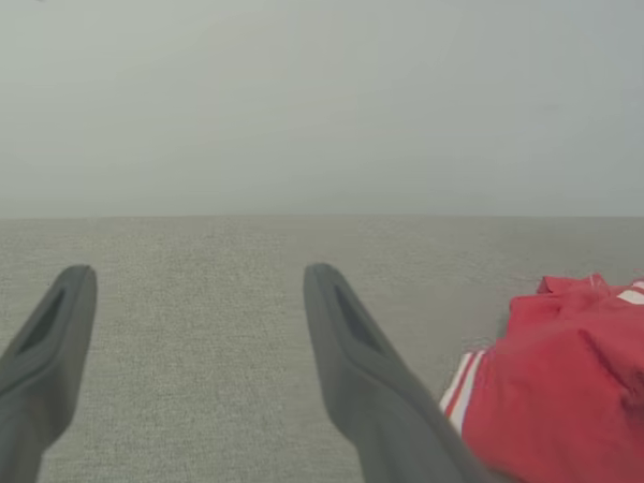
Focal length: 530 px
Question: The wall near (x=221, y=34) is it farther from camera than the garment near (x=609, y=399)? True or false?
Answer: True

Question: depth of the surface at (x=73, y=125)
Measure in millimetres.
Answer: About 567 mm

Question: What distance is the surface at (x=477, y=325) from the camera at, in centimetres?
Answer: About 36.5 cm

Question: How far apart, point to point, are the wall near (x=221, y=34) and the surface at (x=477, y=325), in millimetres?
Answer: About 412 mm

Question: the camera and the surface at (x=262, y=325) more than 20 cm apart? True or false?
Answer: True

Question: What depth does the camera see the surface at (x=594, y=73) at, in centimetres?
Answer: About 76.0 cm

